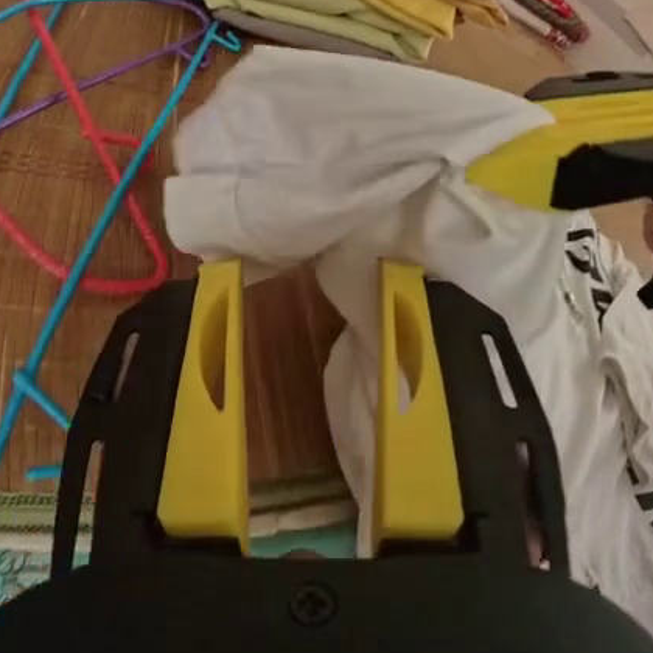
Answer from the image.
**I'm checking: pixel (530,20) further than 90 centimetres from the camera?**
yep

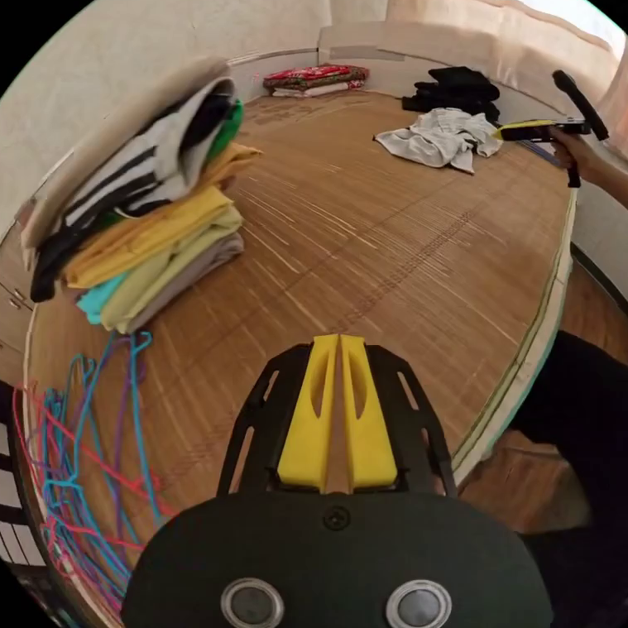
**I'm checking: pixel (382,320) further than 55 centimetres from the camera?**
nope

